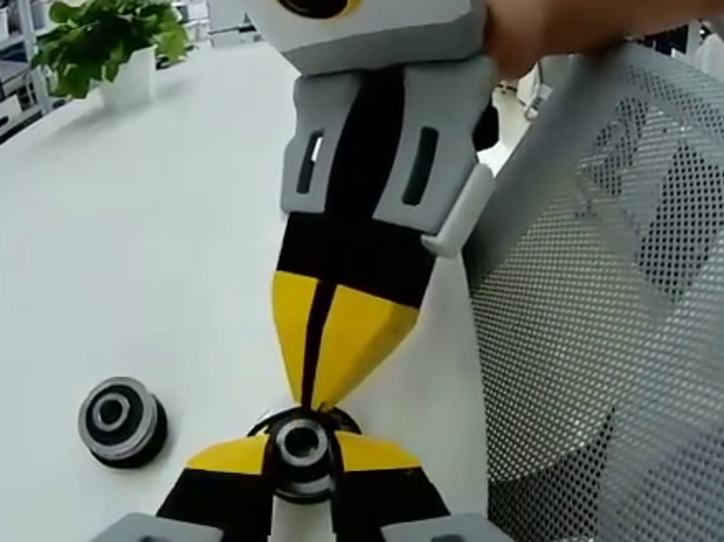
Need to know the nearer one: pixel (141, 156) or the metal wheel located at (301, 446).
Answer:
the metal wheel located at (301, 446)
What is the range offset of pixel (100, 90) behind pixel (410, 167)? (in metres)
Answer:
0.424 m
If I drew a straight line from pixel (50, 380) to the metal wheel located at (301, 446), how long would it be? (in metres)
Answer:
0.157 m
What's the z-distance of pixel (569, 504) from the camera? (in metres)
Answer:
0.117 m
